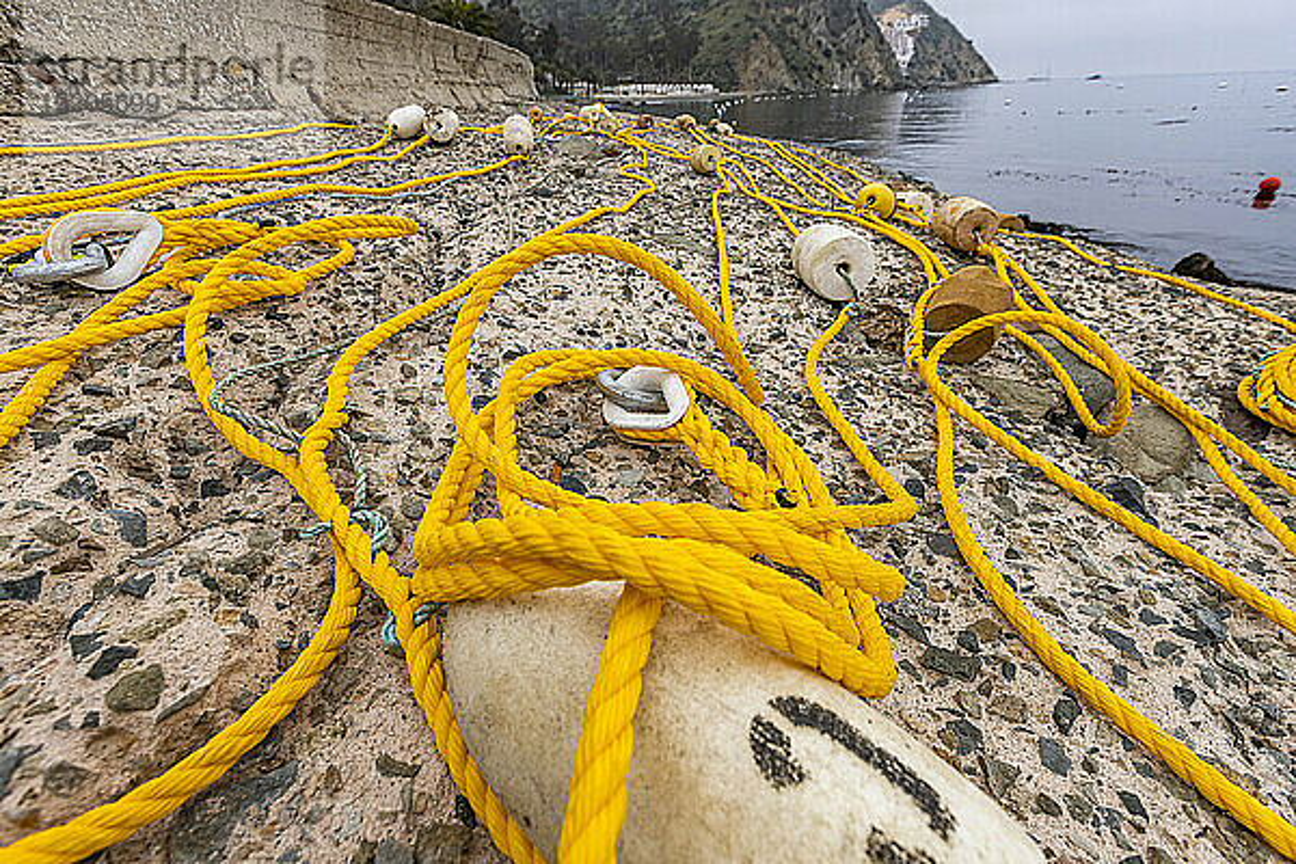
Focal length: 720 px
i wonder if the round white float located at (x=834, y=260) is wider than 9 cm
Answer: Yes
